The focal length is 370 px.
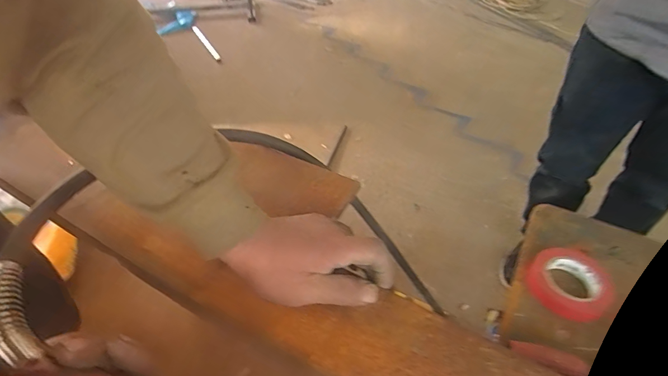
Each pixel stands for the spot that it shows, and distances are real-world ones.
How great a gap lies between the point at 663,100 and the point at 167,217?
1041 millimetres

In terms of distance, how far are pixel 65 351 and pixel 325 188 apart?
0.28 m

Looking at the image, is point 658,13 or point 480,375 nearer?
point 480,375

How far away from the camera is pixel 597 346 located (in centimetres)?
34.7

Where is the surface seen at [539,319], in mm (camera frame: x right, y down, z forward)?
(203, 129, 363)

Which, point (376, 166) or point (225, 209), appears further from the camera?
point (376, 166)

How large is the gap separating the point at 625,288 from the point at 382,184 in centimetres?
125.2

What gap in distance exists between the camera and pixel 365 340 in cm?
30.6

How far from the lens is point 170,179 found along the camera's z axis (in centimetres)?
28.9

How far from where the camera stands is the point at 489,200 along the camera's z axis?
1.55 m

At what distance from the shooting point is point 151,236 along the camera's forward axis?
0.39 metres

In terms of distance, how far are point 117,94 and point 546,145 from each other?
43.06 inches

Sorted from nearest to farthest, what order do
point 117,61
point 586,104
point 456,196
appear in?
point 117,61 → point 586,104 → point 456,196

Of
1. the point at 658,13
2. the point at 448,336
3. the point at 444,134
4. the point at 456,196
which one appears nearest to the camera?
the point at 448,336

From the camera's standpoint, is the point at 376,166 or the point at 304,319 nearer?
the point at 304,319

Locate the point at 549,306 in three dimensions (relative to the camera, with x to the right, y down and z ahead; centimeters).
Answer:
(21.6, 11.8, 36.8)

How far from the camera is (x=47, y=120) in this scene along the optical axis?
27.8 centimetres

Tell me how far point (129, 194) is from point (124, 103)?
80 millimetres

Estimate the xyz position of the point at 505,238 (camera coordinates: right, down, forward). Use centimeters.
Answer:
(63.3, 18.5, 136.0)

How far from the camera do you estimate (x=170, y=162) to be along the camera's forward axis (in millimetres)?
288

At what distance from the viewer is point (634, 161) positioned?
98.4 cm

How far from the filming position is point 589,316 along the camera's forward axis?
14.11 inches

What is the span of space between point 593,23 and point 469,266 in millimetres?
833
